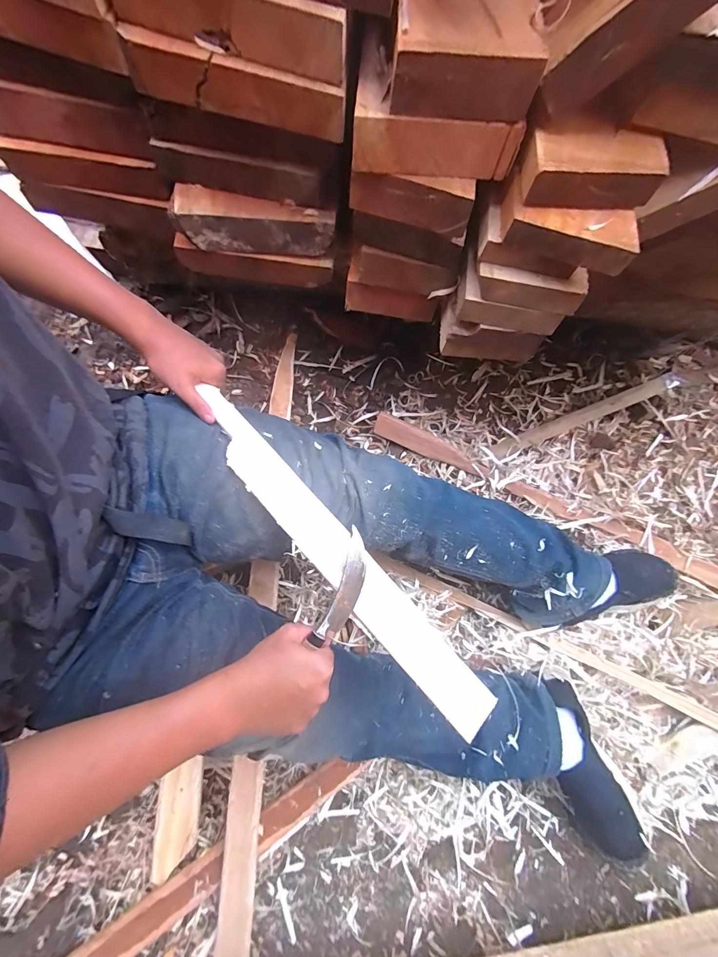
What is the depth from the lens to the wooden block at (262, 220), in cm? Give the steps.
Edges: (168, 211), (332, 242)
Real size across the view ≈ 20.6 cm
Size in the image = sqrt((332 - 168)^2 + (242 - 211)^2) = 167 px
Focal length ≈ 370 px
Distance = focal length * real size / size in the image = 370 * 20.6 / 167 = 45.6 cm
